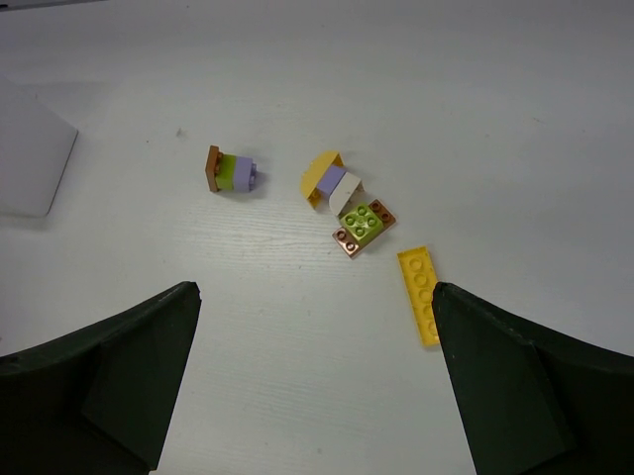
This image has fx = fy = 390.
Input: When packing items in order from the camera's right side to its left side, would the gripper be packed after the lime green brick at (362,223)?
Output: yes
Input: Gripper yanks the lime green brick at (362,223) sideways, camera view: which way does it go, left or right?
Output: left
